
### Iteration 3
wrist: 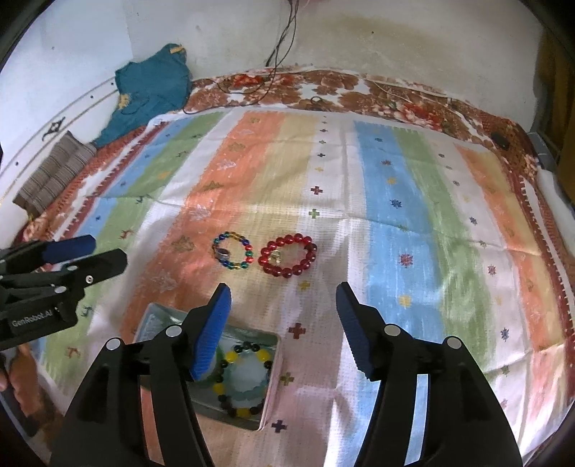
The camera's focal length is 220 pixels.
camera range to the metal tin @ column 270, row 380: 15 cm

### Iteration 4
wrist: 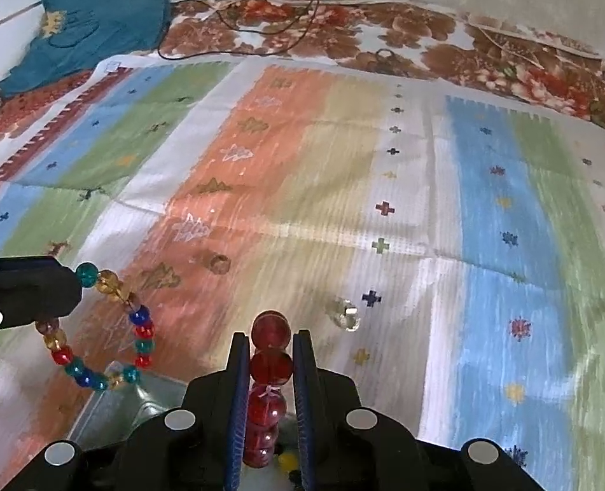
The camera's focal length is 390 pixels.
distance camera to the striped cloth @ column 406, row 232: 38 cm
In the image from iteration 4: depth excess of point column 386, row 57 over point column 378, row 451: 63 cm
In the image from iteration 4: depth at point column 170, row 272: 35 cm
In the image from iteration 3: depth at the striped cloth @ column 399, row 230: 31 cm
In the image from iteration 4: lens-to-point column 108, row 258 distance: 36 cm
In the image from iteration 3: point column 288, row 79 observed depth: 72 cm
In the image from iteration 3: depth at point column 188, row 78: 77 cm
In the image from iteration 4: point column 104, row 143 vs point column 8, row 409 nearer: Point column 8, row 409
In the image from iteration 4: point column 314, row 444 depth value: 7 cm
